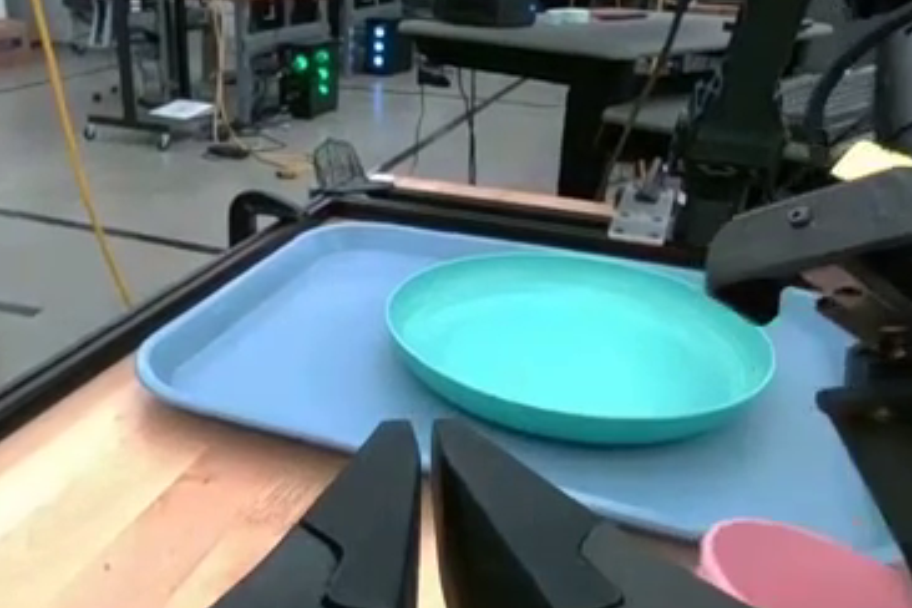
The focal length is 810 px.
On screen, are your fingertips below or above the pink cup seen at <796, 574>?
above
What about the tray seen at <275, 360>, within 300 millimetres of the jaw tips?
no
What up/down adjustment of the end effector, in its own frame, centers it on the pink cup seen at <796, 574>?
down: 82 millimetres
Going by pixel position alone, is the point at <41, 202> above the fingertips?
yes
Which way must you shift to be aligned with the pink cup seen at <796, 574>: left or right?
right
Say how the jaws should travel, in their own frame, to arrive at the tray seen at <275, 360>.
left: 56 millimetres, then down: 168 millimetres, then forward: 409 millimetres
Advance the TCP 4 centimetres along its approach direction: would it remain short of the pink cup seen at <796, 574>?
yes
